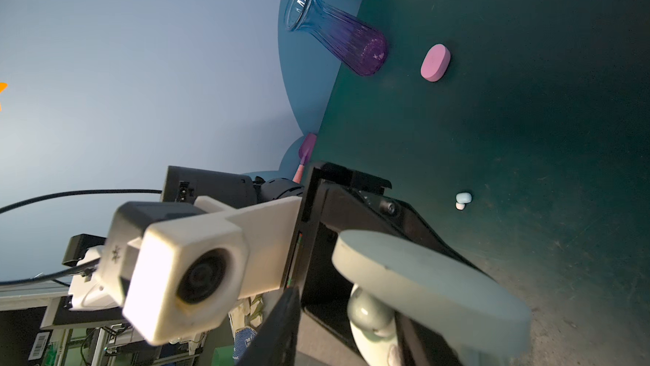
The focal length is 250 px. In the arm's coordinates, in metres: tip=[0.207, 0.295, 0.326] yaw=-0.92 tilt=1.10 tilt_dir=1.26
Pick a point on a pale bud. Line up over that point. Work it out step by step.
Pale bud: pixel (369, 310)
Going straight down, the gripper lands at: (352, 301)
Gap right in the picture ~ 0.007 m
Gap up in the picture ~ -0.002 m
Picture right, in the arm's axes = (cos(yaw), sin(yaw)) = (cos(-0.92), sin(-0.92)) = (0.606, -0.796)
Picture up, in the arm's axes = (-sin(yaw), cos(yaw)) = (0.796, 0.606)
Move = gap right * picture right + gap up * picture up = 0.007 * (0.606, -0.796) + (-0.002) * (0.796, 0.606) = (0.003, -0.007) m
Target = tip + move = (0.207, 0.295) + (0.003, -0.007) = (0.210, 0.288) m
Distance to move = sqrt(0.003**2 + (-0.007)**2) = 0.008 m
Lined up to begin with (within 0.02 m)? 0.008 < 0.02, so yes
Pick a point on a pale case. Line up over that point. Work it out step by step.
Pale case: pixel (430, 286)
Going straight down, the gripper lands at: (352, 301)
Gap right in the picture ~ 0.042 m
Gap up in the picture ~ 0.008 m
Picture right, in the arm's axes = (cos(yaw), sin(yaw)) = (cos(-0.92), sin(-0.92)) = (0.606, -0.796)
Picture up, in the arm's axes = (-sin(yaw), cos(yaw)) = (0.796, 0.606)
Move = gap right * picture right + gap up * picture up = 0.042 * (0.606, -0.796) + 0.008 * (0.796, 0.606) = (0.032, -0.029) m
Target = tip + move = (0.207, 0.295) + (0.032, -0.029) = (0.239, 0.266) m
Distance to move = sqrt(0.032**2 + (-0.029)**2) = 0.043 m
Lined up to begin with (within 0.02 m)? 0.043 >= 0.02, so no
